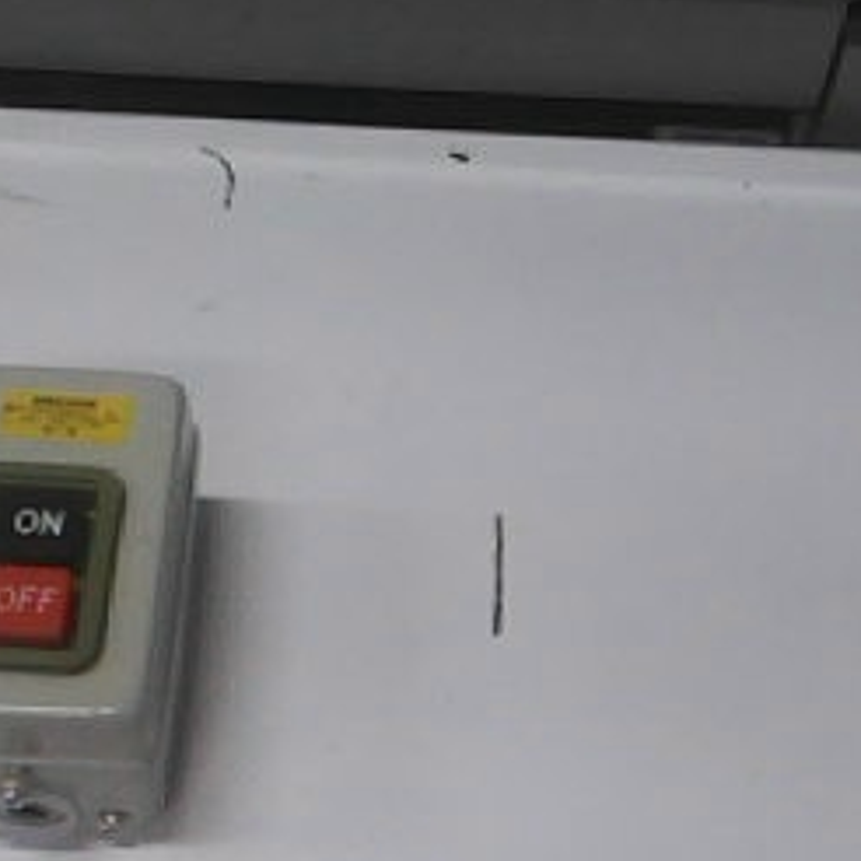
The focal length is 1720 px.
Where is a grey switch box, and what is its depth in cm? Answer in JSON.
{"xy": [29, 684], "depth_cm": 34.5}
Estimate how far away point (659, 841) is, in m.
0.39
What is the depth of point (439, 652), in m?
0.41
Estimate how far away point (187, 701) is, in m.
0.40
